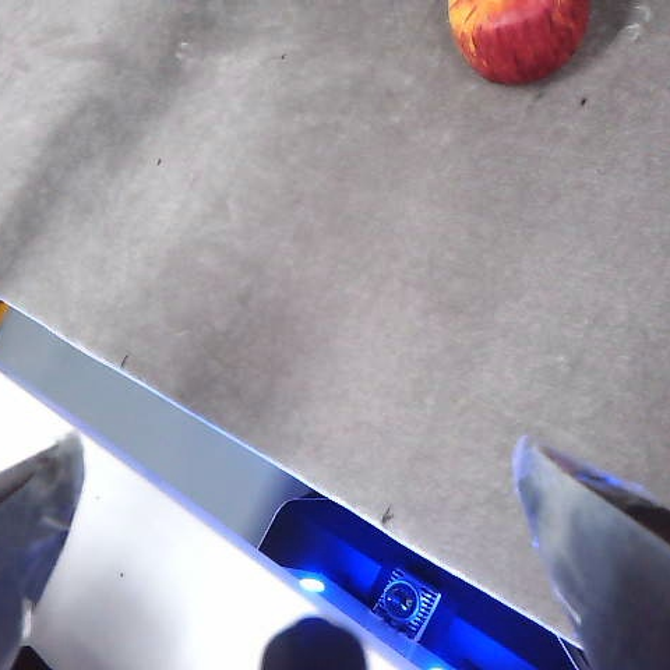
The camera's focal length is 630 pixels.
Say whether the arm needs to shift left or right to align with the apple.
right
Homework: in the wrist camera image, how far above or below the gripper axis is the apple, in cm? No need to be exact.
9 up
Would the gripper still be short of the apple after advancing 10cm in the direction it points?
yep
